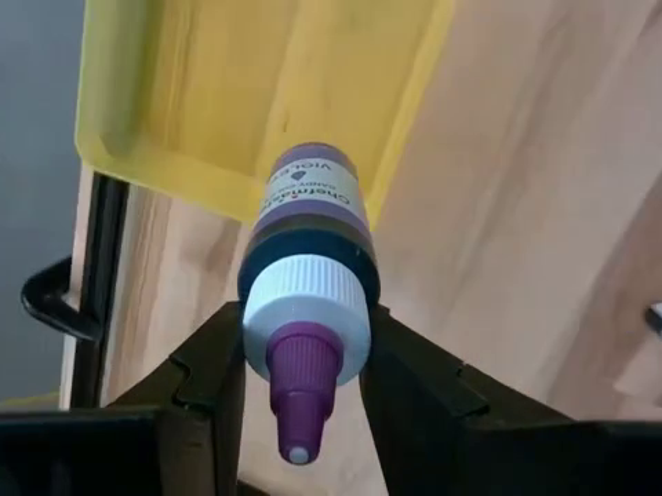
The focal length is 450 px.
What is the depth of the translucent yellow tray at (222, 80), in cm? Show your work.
Physical span ≈ 21.1 cm
Edge pixels: (77, 111), (415, 111)
Span in pixels = 415 − 77 = 338 px
Distance from the camera = focal length × physical span / span in pixels = 450 × 21.1 / 338 = 28.1 cm
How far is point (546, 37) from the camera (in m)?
0.24
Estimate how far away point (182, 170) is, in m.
0.31
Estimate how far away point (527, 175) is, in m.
0.26
